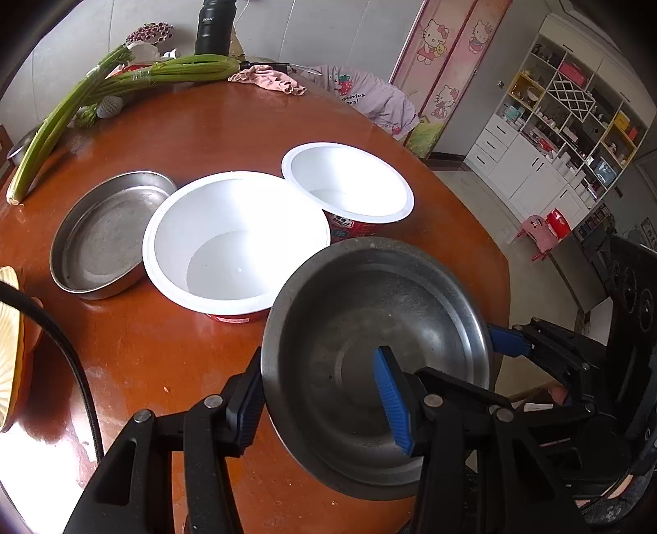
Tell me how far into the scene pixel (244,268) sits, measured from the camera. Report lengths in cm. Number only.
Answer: 17.2
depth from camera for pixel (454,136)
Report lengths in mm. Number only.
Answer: 1983
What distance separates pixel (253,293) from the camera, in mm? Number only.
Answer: 164
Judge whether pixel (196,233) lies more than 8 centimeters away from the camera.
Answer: yes
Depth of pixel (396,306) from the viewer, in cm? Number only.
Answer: 16.2
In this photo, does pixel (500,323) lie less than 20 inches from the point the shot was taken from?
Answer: yes
